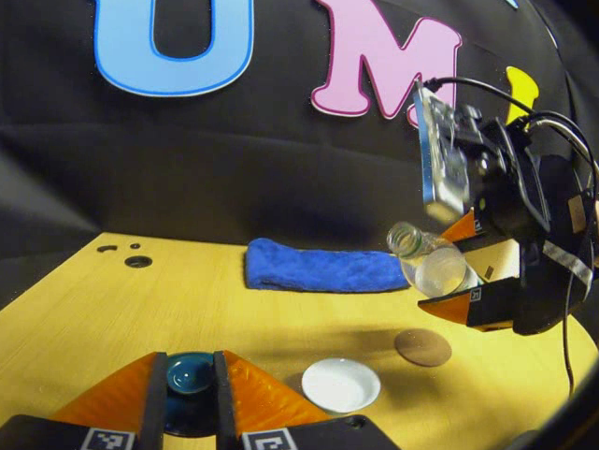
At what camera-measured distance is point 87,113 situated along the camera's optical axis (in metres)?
0.41

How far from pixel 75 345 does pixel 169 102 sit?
0.47 m

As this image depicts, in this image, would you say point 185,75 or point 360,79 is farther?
point 360,79

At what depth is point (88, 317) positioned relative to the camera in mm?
310

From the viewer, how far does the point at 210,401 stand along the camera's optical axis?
0.10 m

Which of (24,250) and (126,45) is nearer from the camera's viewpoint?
(126,45)

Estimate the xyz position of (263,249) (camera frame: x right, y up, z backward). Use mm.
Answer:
(-71, -56, -605)

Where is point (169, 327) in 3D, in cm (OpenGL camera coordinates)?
(-16.2, -15.8, -34.7)

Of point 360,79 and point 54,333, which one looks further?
point 360,79

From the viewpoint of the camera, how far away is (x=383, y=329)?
430mm

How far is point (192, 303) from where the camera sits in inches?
16.39

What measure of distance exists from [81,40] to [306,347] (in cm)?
68.2

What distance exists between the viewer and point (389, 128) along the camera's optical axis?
55.7cm

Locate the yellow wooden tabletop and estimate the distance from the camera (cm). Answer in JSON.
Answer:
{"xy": [146, 316], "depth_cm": 35.6}

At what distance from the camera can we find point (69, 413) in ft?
0.18

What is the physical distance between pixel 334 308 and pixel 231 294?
0.17 m

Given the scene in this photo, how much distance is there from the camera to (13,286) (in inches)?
17.78

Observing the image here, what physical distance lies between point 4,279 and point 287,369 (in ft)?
2.20
